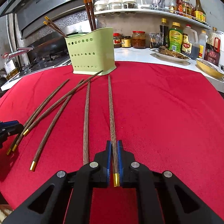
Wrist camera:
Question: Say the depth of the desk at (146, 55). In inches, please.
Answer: 18.5in

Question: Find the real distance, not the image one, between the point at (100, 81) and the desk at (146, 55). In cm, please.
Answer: 36.0cm

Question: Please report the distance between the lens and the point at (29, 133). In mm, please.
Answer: 159mm

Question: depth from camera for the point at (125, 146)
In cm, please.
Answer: 13.0cm

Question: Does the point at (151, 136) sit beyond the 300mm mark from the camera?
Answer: No

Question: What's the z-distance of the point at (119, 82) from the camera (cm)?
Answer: 25.1cm

